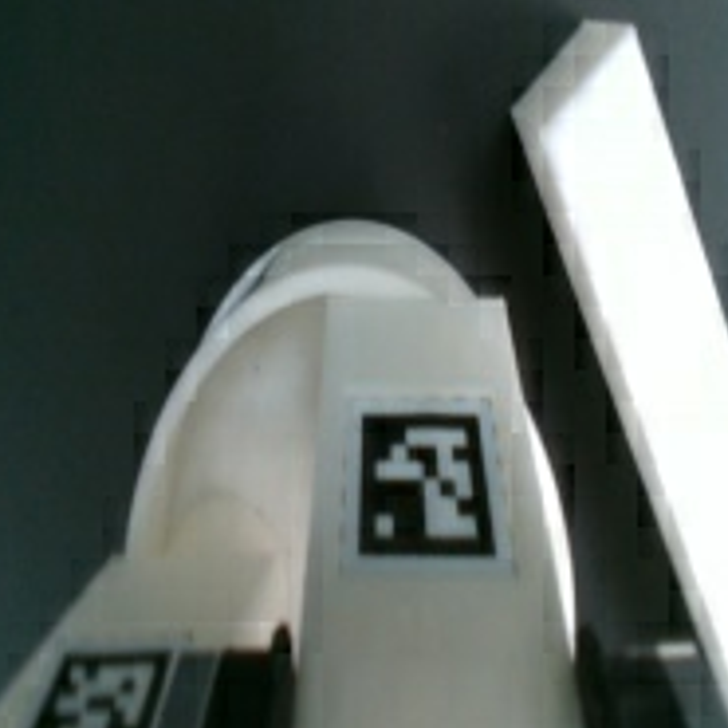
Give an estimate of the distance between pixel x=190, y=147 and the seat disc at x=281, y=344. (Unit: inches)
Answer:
1.3
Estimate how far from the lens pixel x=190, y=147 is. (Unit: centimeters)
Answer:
15.2
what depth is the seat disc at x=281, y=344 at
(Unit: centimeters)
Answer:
15.8
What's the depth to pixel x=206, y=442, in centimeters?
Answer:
16.1
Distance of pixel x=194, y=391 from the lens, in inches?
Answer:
6.0
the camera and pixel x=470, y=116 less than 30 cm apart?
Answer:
yep
